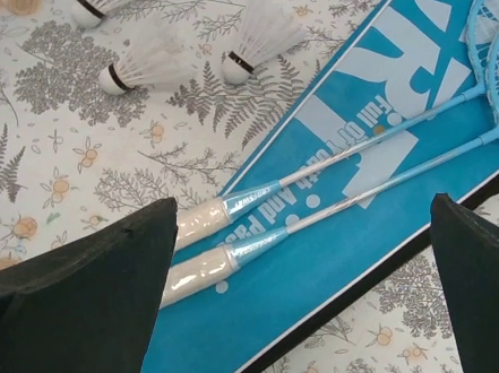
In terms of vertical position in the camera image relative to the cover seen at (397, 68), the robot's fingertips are further down.
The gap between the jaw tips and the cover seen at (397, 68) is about 0.30 meters.
